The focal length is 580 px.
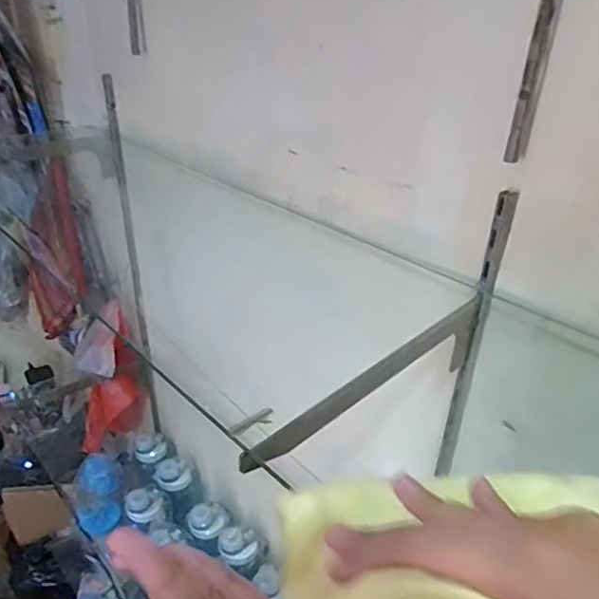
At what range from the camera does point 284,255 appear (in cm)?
102.8

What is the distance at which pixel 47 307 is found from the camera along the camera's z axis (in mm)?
1088

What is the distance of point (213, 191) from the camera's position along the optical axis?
91.7 centimetres

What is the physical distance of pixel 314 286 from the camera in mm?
1066

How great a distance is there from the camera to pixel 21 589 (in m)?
1.28

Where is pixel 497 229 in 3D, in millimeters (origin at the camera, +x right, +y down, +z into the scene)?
(146, -50, 441)

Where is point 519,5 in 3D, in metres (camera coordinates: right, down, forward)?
(0.137, -0.182, 0.390)

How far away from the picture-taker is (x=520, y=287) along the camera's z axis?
44.9cm

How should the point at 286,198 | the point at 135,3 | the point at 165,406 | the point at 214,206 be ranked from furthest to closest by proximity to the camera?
the point at 165,406
the point at 214,206
the point at 135,3
the point at 286,198

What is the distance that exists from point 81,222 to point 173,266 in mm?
225

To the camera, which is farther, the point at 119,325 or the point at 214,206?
the point at 119,325

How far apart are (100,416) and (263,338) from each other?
0.36 m

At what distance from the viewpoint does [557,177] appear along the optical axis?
41.3cm

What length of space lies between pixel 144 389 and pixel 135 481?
0.583 ft

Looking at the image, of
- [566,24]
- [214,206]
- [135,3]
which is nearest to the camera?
[566,24]

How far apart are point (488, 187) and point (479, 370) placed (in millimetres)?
152

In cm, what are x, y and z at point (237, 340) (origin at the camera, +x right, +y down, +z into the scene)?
(-11.8, 8.1, 108.9)

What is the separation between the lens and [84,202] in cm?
107.4

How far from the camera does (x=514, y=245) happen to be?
0.44 meters

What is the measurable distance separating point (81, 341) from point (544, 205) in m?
0.91

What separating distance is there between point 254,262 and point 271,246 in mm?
40

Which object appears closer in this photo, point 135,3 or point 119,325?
point 135,3

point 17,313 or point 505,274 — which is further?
point 17,313
